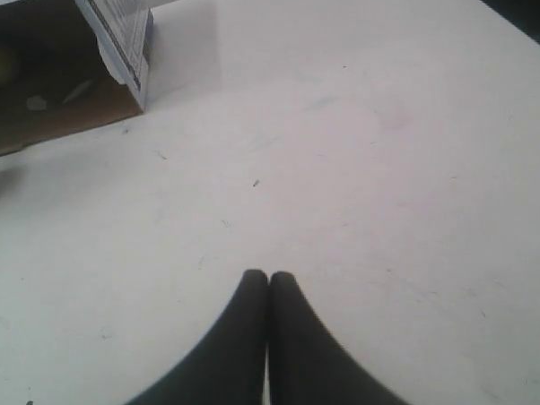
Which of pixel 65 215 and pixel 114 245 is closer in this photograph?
pixel 114 245

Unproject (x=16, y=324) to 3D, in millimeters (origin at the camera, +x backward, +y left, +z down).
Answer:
(-306, 172, 83)

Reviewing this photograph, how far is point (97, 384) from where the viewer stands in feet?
0.857

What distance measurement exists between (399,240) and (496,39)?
0.244 m

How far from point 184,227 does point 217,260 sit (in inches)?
1.79

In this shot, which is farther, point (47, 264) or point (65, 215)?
point (65, 215)

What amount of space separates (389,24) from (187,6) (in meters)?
0.316

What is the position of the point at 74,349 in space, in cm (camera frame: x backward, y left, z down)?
(-28.1, 12.2, 9.2)

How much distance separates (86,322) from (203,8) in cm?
48.0

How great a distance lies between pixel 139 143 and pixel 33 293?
0.538 ft

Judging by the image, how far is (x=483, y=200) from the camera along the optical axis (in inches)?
11.32

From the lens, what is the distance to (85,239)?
34.7cm

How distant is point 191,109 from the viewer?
0.444m

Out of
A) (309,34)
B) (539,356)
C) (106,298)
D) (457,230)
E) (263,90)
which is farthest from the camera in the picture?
(309,34)

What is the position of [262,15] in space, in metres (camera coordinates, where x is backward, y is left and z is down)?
(-0.558, 0.010, -0.239)

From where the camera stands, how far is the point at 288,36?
1.653ft

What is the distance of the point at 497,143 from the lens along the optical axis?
31.7 cm

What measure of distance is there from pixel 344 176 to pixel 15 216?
285mm

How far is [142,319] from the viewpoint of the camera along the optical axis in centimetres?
28.5

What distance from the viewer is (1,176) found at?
441mm

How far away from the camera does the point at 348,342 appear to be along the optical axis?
24.4 cm

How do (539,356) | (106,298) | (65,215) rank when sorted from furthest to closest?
(65,215) > (106,298) > (539,356)

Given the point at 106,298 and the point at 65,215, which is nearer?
the point at 106,298
